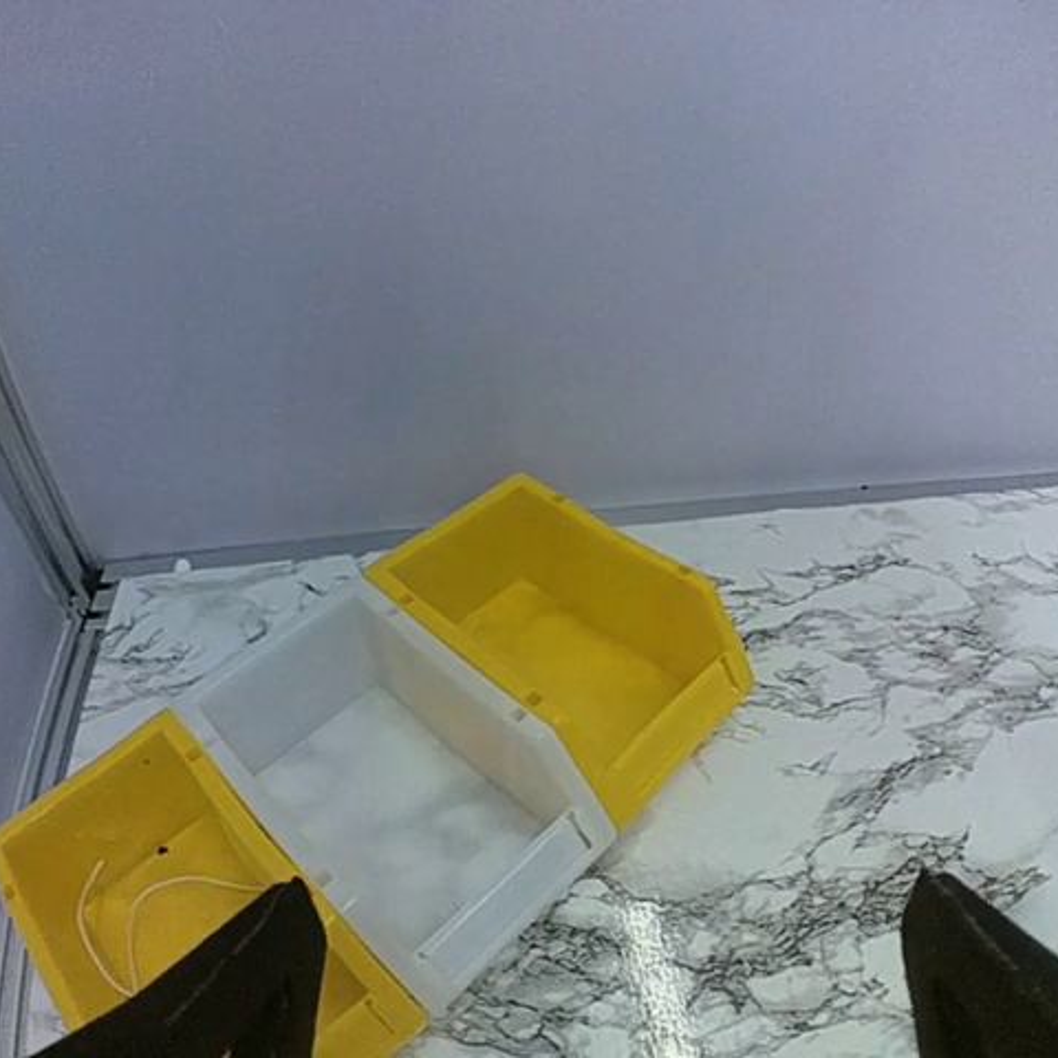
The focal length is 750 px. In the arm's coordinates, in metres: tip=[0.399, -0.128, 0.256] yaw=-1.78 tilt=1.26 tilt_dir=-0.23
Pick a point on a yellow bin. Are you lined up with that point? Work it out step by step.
Yellow bin: pixel (602, 633)
Spot straight below the gripper: below the picture
Offset right in the picture ≈ 0.009 m
Offset up in the picture ≈ 0.264 m
Picture right, in the arm's axes = (cos(yaw), sin(yaw)) = (cos(-1.78), sin(-1.78)) = (-0.208, -0.978)
Picture up, in the arm's axes = (-sin(yaw), cos(yaw)) = (0.978, -0.208)
Move = offset right × picture right + offset up × picture up = 0.009 × (-0.208, -0.978) + 0.264 × (0.978, -0.208) = (0.256, -0.064) m
New position = tip + move = (0.399, -0.128) + (0.256, -0.064) = (0.655, -0.192) m
Distance to move = √(0.256² + (-0.064)²) = 0.264 m
Lined up (within 0.02 m)? 0.264 ≥ 0.02, so no
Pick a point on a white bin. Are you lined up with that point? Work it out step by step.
White bin: pixel (437, 810)
Spot straight below the gripper: below the picture
Offset right in the picture ≈ -0.076 m
Offset up in the picture ≈ 0.141 m
Picture right, in the arm's axes = (cos(yaw), sin(yaw)) = (cos(-1.78), sin(-1.78)) = (-0.208, -0.978)
Picture up, in the arm's axes = (-sin(yaw), cos(yaw)) = (0.978, -0.208)
Move = offset right × picture right + offset up × picture up = -0.076 × (-0.208, -0.978) + 0.141 × (0.978, -0.208) = (0.154, 0.045) m
New position = tip + move = (0.399, -0.128) + (0.154, 0.045) = (0.553, -0.083) m
Distance to move = √(0.154² + 0.045²) = 0.160 m
Lined up (within 0.02 m)? 0.160 ≥ 0.02, so no
